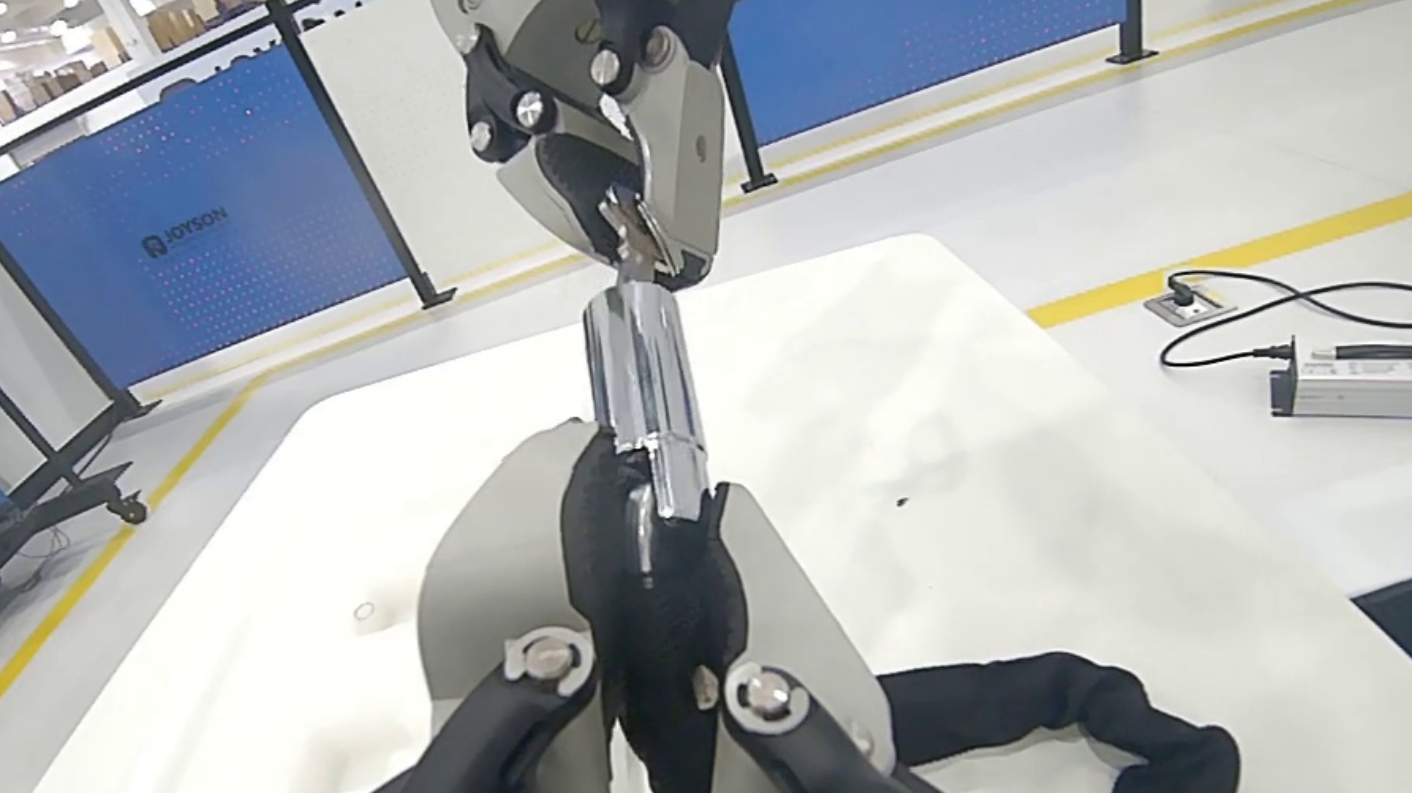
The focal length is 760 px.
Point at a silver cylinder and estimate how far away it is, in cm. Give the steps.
Location: (641, 381)
Edges: (597, 411), (693, 393)
Apparent span = sqrt((693 - 597)**2 + (411 - 393)**2) = 98 px
Actual span ~ 1.7 cm
Distance from the camera = focal length * actual span / apparent span = 760 * 1.7 / 98 = 13.2 cm
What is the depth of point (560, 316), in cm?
256.0
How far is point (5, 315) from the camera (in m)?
2.958
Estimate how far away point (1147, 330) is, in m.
1.413
